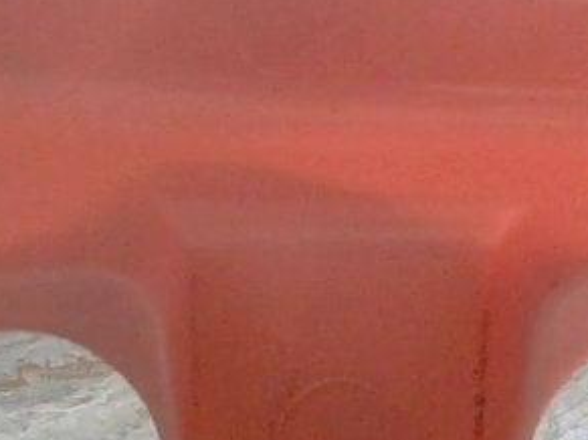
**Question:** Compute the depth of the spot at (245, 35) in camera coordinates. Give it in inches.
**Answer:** The depth is 3.1 inches.

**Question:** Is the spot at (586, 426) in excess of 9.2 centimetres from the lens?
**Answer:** Yep

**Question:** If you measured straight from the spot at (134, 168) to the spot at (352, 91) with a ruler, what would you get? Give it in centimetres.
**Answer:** It's about 2.5 centimetres.

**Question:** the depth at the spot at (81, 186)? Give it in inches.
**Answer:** I'd estimate 2.4 inches.

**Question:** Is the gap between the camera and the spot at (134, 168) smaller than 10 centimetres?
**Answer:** Yep

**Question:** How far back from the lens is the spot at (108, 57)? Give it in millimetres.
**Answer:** Looks like 80 millimetres.

